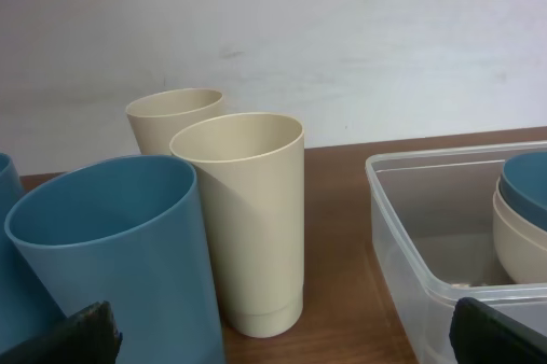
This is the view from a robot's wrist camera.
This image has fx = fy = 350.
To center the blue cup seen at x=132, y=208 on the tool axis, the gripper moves 4.3 inches left and 1.7 inches down.
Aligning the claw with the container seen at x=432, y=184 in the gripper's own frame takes 5.8 inches right and 3.0 inches down.
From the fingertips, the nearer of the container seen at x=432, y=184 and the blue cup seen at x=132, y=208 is the blue cup.
